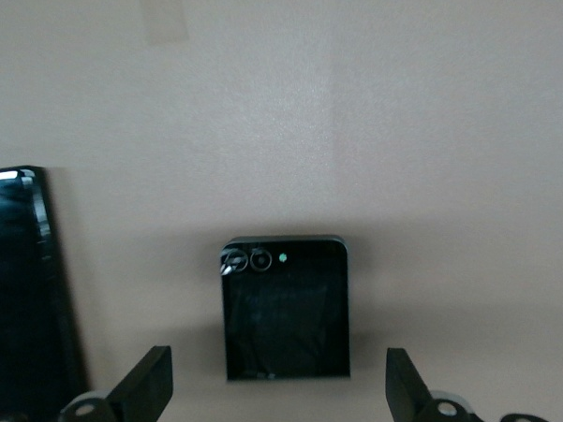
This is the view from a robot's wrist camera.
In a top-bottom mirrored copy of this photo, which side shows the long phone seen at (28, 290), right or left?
Left.
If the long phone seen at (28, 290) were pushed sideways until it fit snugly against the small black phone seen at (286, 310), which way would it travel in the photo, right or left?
Right.
